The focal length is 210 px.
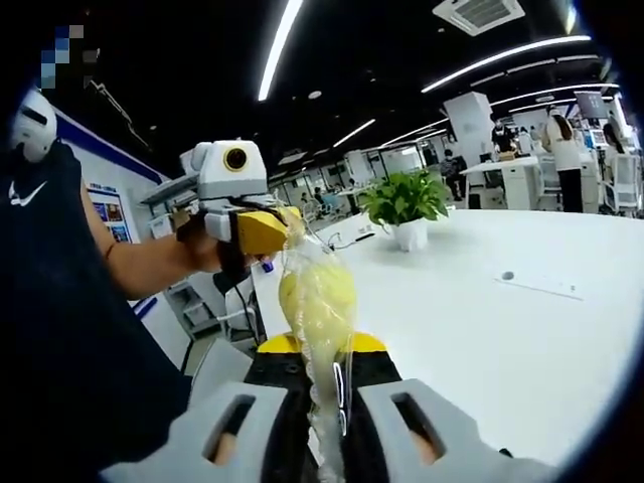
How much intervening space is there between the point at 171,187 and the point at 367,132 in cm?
495.8

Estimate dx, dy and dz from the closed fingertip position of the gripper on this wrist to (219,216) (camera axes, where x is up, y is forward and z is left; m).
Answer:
(0.072, 0.027, 0.093)

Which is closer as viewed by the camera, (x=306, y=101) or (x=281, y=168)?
(x=306, y=101)

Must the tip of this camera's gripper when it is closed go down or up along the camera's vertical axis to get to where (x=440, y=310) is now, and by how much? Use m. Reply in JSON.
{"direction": "down", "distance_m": 0.124}

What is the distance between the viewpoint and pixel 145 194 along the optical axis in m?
1.84

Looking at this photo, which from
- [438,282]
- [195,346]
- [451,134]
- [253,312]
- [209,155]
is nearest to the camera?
[209,155]

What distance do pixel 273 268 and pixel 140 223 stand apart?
2.06 meters

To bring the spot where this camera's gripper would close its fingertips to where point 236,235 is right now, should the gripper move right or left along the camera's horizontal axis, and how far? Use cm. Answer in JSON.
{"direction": "left", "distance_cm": 7.7}

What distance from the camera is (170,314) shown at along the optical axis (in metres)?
1.92

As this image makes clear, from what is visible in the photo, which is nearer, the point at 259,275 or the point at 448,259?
the point at 448,259

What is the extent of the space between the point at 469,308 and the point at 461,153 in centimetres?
532.3

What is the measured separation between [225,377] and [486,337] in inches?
19.80

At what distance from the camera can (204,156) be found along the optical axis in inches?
7.68

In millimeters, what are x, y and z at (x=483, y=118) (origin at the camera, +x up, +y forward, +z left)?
(2677, 3131, -3580)

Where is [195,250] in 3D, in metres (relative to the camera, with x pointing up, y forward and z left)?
(-0.015, 0.238, 0.164)

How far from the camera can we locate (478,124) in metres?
3.32

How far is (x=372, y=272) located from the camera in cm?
80.6

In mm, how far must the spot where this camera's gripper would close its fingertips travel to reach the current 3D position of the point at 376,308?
482

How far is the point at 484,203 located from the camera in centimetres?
305.7

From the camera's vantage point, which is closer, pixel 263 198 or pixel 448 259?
pixel 263 198

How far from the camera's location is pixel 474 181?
3523mm

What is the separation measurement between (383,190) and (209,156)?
695 millimetres

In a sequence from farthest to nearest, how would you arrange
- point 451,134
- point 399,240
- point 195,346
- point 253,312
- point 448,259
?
1. point 451,134
2. point 195,346
3. point 253,312
4. point 399,240
5. point 448,259

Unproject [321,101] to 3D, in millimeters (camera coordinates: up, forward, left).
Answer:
(2507, 3303, 26)

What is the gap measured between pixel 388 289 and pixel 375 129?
5611 mm

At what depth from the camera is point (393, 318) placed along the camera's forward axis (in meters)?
0.49

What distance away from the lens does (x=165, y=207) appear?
2753 mm
